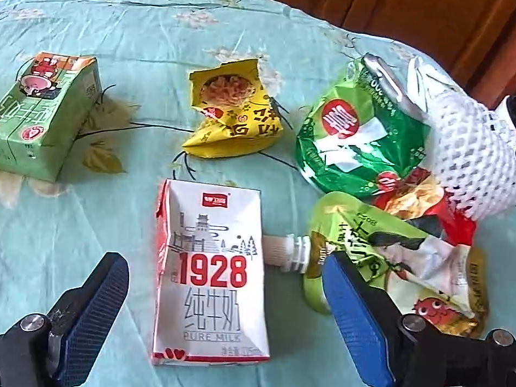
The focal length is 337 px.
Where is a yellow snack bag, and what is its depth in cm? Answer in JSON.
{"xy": [236, 112], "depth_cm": 20.0}
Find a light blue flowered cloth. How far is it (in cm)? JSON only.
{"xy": [141, 30], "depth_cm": 28.6}
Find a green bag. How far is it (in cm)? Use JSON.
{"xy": [364, 133], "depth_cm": 19.1}
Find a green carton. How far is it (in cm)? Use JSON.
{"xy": [40, 117], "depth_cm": 16.6}
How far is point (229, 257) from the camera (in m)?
0.145
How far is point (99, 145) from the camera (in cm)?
20.1
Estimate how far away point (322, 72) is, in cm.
29.8
